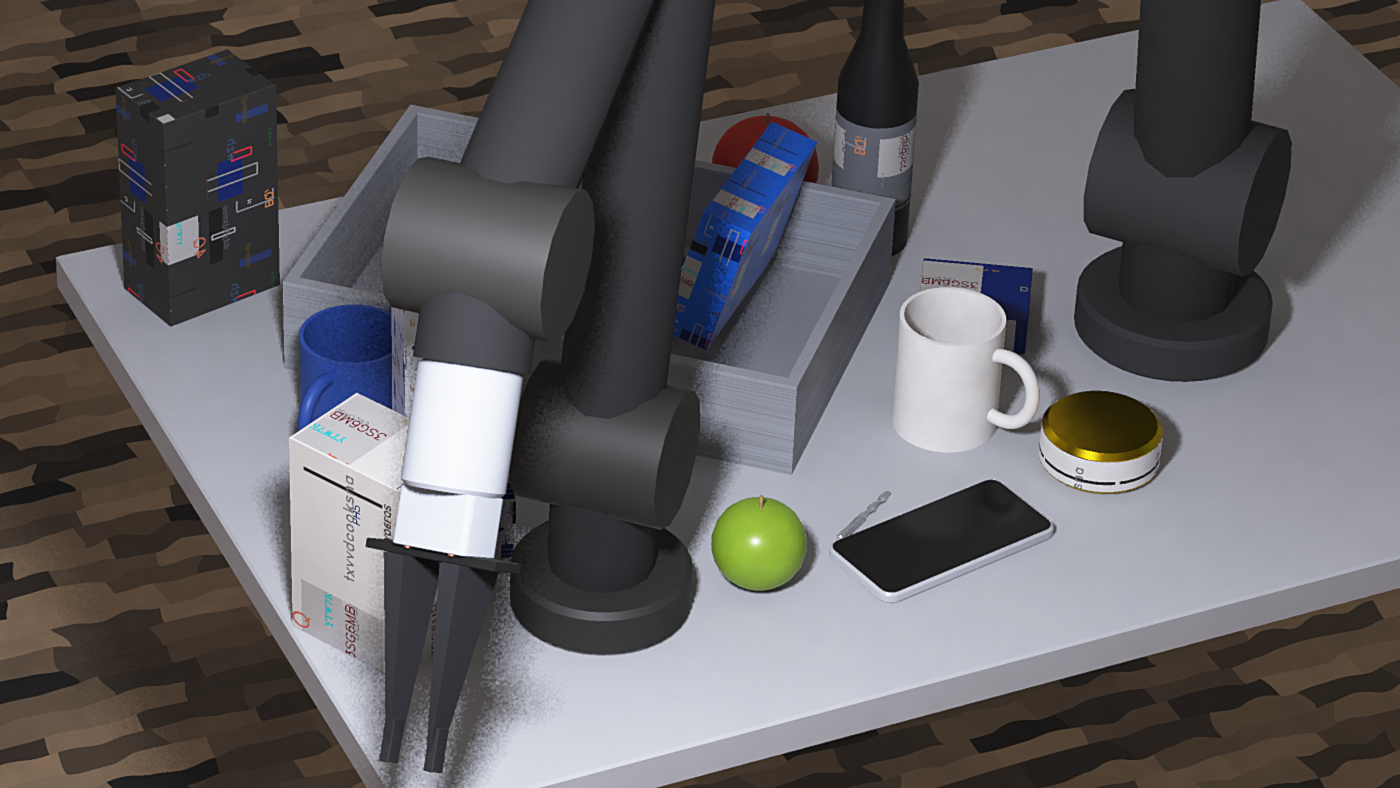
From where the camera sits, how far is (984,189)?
135.68 inches

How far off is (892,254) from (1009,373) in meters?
0.17

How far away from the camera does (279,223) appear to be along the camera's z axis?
3.37m

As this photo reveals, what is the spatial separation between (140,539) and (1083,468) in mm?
1269

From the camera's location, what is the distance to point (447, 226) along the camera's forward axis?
2.62 m

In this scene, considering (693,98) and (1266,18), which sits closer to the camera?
(693,98)

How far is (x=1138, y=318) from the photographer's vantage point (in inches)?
127.64

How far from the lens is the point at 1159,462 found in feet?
10.31

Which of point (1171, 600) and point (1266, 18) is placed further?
point (1266, 18)

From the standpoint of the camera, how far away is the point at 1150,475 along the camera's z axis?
3127 mm

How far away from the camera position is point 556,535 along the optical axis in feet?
9.66

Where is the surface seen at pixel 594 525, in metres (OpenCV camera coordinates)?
(-0.069, 0.086, 2.918)

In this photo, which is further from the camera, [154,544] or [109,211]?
[109,211]

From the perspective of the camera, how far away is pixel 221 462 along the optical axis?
3113 mm

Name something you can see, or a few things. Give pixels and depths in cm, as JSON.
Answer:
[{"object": "box", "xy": [198, 186], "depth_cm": 320.0}, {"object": "mug", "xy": [954, 371], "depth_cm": 311.6}]

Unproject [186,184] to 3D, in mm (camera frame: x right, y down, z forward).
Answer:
(-367, -150, 3192)

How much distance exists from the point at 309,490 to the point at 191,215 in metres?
0.39

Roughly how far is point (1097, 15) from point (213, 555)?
1.37 metres
